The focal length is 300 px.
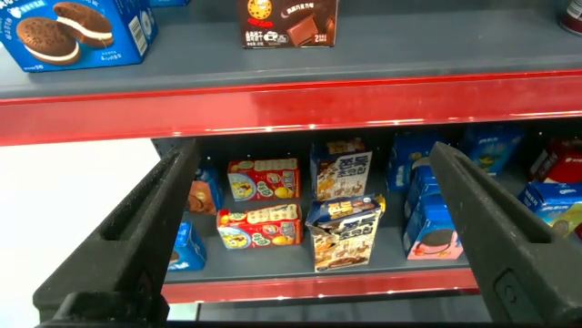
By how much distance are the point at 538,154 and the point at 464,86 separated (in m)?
0.523

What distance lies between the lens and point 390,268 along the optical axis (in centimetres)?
55.3

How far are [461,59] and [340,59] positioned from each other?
0.109m

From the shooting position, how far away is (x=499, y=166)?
623 millimetres

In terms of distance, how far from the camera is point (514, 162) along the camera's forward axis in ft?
2.149

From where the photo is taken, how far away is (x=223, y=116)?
0.853 ft

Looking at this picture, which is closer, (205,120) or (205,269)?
(205,120)

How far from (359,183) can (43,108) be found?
0.500 metres

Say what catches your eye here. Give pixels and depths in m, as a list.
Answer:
- shelf (300, 104): 0.257 m

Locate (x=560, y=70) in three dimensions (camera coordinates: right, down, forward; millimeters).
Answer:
(233, -83, 254)

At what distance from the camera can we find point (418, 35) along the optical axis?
0.302 metres

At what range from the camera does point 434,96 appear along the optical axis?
256 mm

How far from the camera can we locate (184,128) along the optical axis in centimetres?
26.3

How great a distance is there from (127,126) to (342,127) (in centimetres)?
19.1

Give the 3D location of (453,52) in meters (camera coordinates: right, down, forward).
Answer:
(0.153, -0.107, 0.277)

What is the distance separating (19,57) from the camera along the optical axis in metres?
0.266

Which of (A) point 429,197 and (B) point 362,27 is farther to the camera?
(A) point 429,197

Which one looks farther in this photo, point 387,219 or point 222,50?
point 387,219
